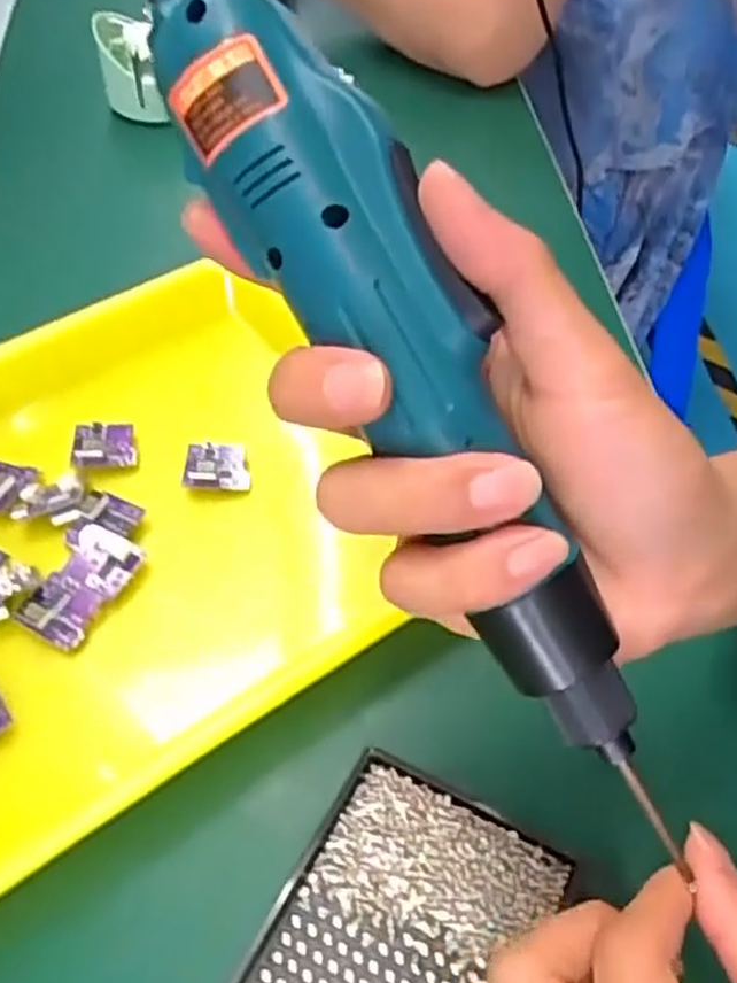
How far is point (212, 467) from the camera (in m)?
0.399
